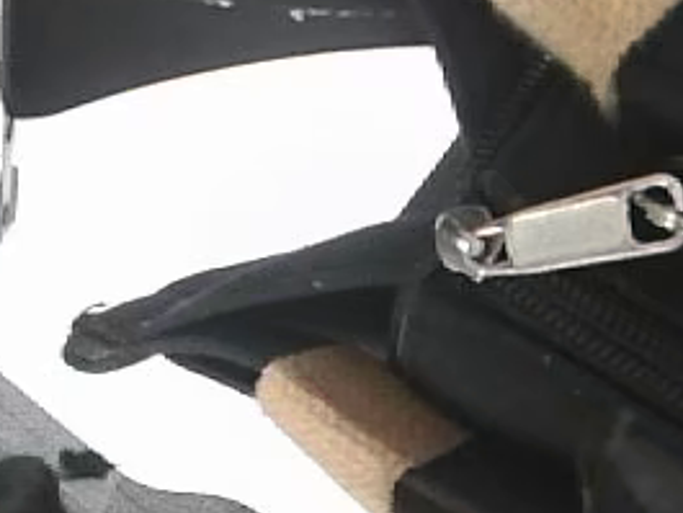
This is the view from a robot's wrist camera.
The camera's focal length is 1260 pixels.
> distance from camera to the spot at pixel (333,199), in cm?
~39.2 cm
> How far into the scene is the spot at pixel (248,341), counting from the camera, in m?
~0.193 m
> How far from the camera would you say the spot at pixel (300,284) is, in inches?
~7.1 in
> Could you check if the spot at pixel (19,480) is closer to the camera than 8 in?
yep
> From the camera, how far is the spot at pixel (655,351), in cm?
~15.9 cm
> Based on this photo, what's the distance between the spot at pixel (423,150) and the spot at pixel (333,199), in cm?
~3.6 cm
